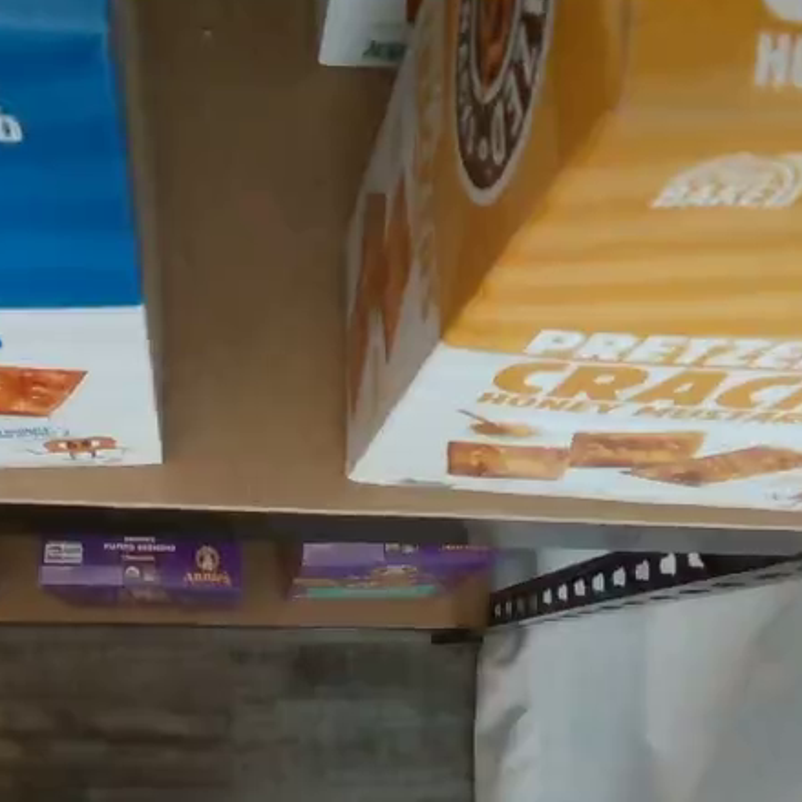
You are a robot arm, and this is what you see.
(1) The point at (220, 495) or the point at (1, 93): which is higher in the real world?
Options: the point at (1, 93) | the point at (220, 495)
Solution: the point at (1, 93)
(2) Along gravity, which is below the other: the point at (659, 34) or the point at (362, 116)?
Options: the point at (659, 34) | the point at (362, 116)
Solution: the point at (362, 116)
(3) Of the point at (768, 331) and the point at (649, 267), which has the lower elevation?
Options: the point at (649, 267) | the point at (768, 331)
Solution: the point at (768, 331)
